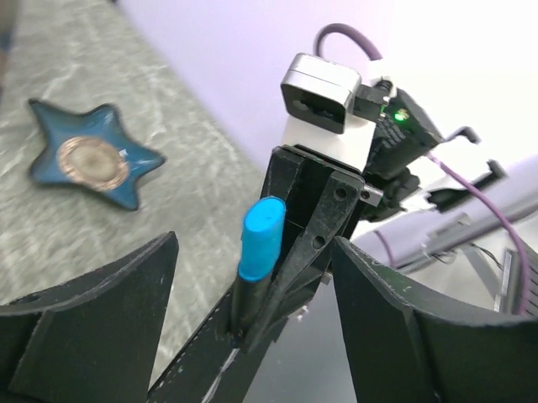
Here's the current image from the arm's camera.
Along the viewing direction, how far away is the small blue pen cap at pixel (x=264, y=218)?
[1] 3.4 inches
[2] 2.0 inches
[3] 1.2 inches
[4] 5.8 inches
4
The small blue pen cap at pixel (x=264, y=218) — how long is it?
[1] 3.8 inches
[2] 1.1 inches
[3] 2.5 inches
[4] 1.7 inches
4
